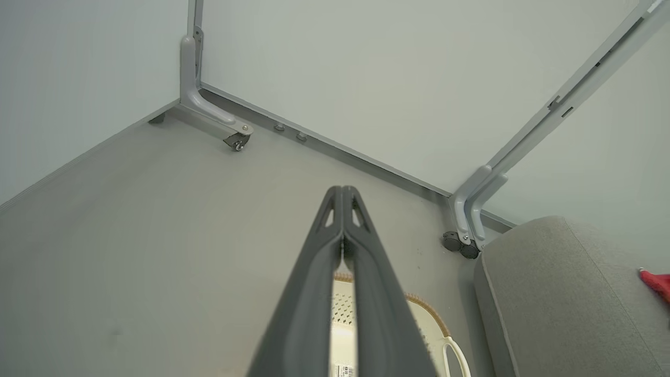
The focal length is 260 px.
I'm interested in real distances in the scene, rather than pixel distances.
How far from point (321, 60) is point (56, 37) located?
0.528 m

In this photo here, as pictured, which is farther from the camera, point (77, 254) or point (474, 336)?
point (474, 336)

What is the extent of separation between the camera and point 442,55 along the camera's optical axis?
652 mm

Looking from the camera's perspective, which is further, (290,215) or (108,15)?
(290,215)

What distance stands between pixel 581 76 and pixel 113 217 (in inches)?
45.15

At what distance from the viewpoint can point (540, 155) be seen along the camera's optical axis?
77.8 centimetres

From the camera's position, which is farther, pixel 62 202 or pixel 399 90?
pixel 399 90

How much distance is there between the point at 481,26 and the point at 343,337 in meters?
0.757

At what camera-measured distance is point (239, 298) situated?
0.498 meters

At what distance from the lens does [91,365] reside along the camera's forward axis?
35.4cm

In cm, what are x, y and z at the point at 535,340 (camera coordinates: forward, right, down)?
(47.0, 38.0, 30.4)

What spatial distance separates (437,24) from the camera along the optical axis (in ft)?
2.008

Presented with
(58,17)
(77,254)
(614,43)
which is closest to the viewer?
(58,17)

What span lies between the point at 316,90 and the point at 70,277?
0.682 meters

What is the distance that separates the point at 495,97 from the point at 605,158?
422 millimetres

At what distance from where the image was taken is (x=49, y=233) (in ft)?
1.456

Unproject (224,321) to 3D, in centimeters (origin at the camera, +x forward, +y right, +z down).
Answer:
(46.3, -20.4, 25.8)

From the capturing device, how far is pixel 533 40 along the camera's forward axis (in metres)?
0.602

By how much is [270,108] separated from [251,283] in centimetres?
53.0

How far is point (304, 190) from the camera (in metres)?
0.760

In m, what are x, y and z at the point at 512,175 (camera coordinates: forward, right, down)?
(0.835, 0.581, -0.018)

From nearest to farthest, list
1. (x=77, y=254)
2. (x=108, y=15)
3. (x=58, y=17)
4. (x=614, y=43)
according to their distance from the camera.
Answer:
(x=58, y=17) → (x=108, y=15) → (x=77, y=254) → (x=614, y=43)

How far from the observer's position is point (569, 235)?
525 millimetres
